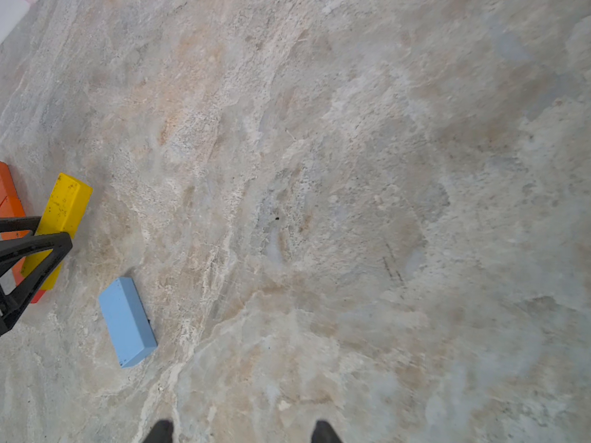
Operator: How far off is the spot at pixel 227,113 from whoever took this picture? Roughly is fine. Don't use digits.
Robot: Two hundred seventy millimetres.
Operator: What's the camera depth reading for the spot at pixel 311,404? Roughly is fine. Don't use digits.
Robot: Two hundred four millimetres.
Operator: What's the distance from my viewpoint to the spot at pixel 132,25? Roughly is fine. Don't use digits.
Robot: Three hundred thirty-six millimetres.
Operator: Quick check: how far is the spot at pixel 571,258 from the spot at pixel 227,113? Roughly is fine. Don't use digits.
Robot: Two hundred twenty-two millimetres.
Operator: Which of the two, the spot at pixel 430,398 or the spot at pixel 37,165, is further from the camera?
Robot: The spot at pixel 37,165.
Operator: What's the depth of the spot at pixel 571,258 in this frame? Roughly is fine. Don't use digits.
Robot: One hundred seventy-nine millimetres.
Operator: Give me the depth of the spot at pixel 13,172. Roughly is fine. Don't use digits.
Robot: Three hundred seventy-two millimetres.
